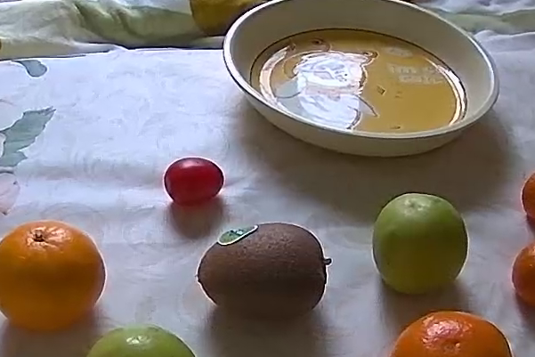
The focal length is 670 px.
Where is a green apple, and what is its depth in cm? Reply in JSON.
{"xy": [420, 234], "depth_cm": 31.7}
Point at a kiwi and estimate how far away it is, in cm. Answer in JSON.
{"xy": [267, 271], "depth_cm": 31.0}
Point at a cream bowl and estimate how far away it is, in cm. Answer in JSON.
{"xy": [272, 21], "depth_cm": 49.7}
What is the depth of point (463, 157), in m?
0.414
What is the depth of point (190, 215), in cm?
38.3
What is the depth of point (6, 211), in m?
0.390
